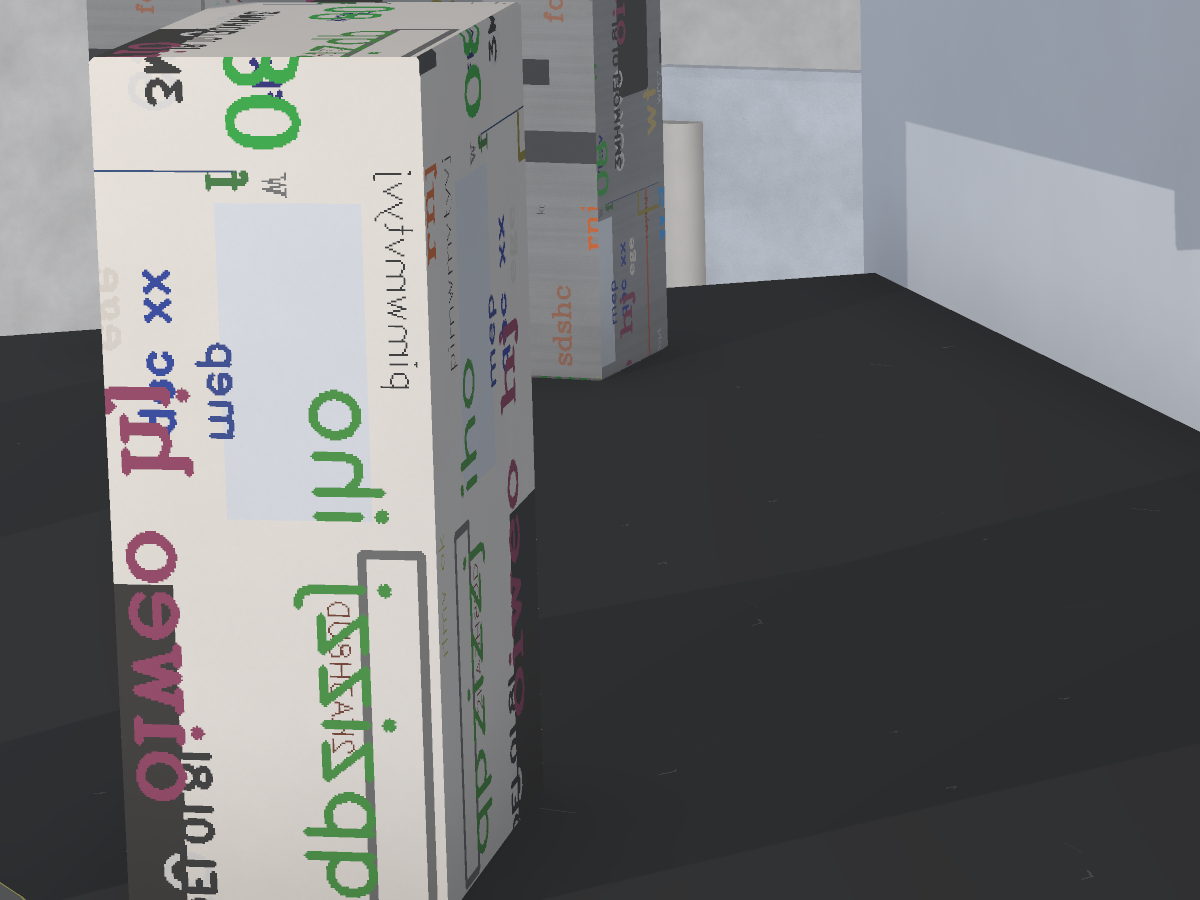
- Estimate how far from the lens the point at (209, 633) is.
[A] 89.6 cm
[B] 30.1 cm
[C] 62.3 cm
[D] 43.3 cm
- [A] 89.6 cm
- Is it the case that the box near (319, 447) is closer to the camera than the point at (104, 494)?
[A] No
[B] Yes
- [B] Yes
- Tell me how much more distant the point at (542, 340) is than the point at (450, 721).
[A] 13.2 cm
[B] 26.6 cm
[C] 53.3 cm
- [C] 53.3 cm
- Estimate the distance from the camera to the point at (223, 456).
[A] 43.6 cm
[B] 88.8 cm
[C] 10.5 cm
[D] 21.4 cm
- [B] 88.8 cm
